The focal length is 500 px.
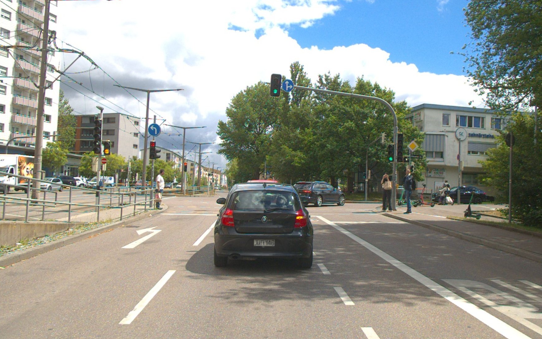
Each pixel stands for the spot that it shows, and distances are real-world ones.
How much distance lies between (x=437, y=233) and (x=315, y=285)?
8.74m

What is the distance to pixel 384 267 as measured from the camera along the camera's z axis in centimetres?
894

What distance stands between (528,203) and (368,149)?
32831mm

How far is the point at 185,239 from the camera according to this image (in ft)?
40.2

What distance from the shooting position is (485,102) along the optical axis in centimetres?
1811

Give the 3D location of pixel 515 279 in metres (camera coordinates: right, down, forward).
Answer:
(3.90, 1.67, 7.95)

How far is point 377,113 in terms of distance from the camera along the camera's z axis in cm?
5251

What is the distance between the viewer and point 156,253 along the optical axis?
10.1 meters

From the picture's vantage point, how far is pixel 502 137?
61.1ft

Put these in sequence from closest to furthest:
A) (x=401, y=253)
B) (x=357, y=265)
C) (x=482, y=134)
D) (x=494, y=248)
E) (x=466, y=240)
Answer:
(x=357, y=265), (x=401, y=253), (x=494, y=248), (x=466, y=240), (x=482, y=134)

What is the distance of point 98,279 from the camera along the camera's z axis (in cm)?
736

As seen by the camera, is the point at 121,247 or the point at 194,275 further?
the point at 121,247

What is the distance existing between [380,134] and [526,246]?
133ft

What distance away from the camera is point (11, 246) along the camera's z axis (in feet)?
31.6

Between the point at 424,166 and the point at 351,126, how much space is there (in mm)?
9330

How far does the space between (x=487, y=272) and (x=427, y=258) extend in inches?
64.2

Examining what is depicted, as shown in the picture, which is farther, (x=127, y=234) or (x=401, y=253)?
(x=127, y=234)

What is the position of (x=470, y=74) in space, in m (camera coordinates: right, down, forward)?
(7.25, -3.29, 18.17)

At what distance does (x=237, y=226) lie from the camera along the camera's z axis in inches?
304

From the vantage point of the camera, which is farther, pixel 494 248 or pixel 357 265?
pixel 494 248

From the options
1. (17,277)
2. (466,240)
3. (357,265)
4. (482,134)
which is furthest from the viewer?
(482,134)

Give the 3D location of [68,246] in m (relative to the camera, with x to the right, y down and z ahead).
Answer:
(-4.39, 1.59, 10.87)

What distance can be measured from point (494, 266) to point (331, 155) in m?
53.0
